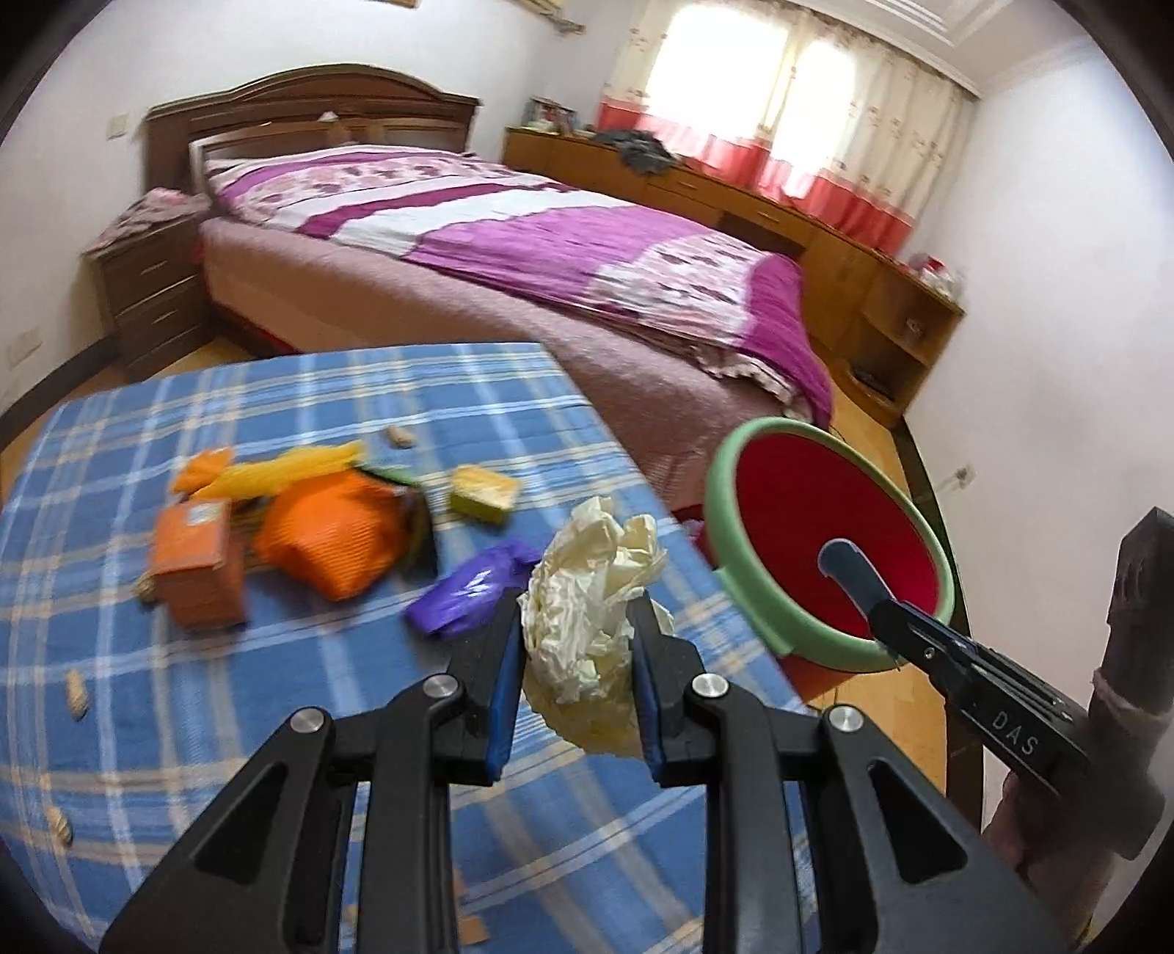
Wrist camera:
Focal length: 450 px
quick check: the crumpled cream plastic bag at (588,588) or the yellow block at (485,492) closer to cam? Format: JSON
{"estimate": "crumpled cream plastic bag"}

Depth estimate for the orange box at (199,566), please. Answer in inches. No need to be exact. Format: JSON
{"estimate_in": 6}

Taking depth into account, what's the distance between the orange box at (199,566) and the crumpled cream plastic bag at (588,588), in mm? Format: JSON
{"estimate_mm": 174}

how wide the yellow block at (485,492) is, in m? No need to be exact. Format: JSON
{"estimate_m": 0.04}

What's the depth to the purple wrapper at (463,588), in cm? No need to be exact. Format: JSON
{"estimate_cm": 21}

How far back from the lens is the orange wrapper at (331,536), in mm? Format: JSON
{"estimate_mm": 194}

